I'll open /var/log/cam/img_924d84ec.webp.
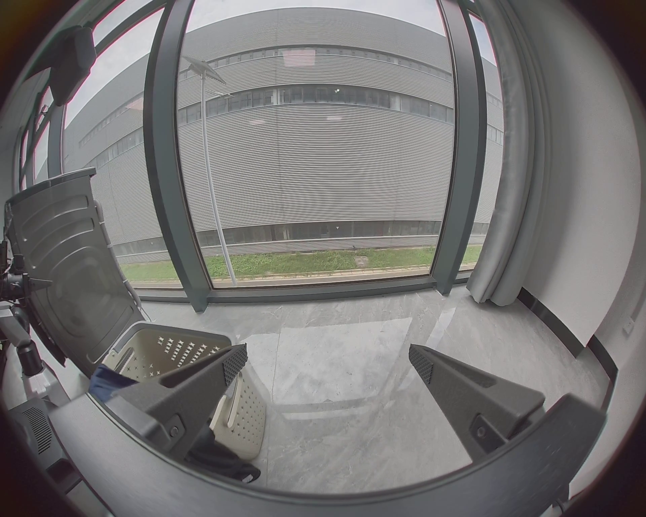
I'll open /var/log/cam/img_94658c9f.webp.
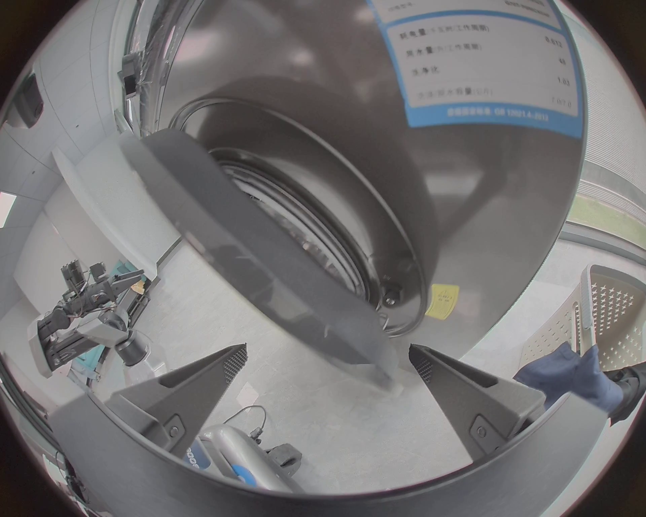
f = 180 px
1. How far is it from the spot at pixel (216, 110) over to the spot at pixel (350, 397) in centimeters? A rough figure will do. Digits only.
68
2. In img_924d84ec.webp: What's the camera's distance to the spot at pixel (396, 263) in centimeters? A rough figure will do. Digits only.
103
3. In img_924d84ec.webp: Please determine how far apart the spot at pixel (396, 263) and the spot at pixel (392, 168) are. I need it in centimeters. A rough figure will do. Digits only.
55
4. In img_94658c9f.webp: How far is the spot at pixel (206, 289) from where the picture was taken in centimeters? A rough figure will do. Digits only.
126
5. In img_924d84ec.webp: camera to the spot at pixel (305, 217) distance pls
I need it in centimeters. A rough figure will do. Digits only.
85
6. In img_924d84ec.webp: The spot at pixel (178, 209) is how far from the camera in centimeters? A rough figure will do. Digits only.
68
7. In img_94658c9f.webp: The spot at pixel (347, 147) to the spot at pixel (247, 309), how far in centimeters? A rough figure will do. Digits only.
103
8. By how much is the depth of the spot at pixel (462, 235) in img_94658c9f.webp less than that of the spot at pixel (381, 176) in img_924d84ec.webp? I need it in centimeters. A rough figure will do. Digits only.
72
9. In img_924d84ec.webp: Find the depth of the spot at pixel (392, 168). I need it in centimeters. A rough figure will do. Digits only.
77
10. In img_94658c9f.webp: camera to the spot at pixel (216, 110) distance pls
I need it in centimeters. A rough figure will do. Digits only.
8
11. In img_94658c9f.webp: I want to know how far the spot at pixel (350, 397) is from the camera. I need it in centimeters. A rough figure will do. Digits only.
46
